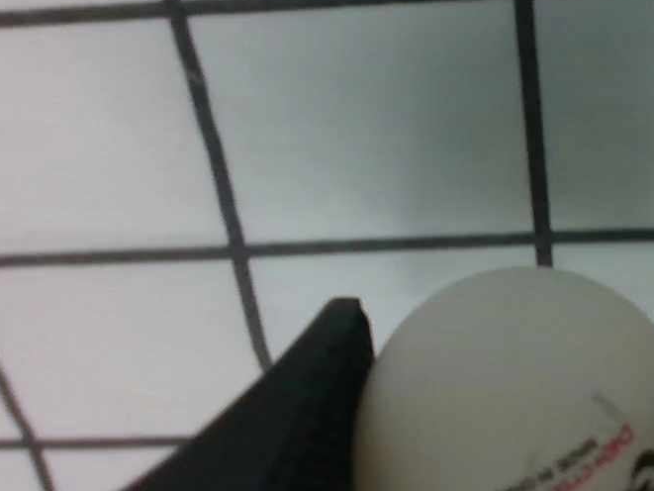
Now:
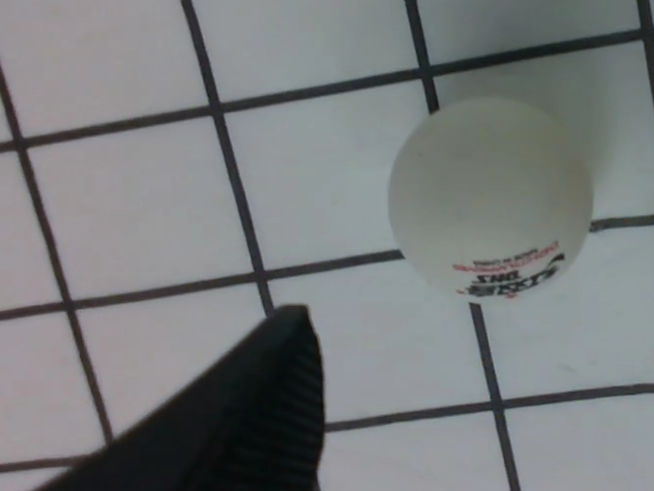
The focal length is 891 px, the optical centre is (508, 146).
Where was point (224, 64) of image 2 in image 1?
out of view
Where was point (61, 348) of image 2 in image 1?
out of view
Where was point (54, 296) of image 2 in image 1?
out of view
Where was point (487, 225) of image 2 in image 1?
out of view
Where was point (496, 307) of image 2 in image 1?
out of view
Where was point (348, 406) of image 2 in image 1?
out of view
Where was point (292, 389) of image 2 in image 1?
on the gripper
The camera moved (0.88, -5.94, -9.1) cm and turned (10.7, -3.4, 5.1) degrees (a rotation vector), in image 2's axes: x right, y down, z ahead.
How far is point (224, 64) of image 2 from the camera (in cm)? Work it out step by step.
Match in image 1: out of view, so can't triangulate
Depth by eye ≈ 19.6 cm
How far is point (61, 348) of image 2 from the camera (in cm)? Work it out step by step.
Match in image 1: out of view, so can't triangulate
Depth by eye ≈ 21.7 cm
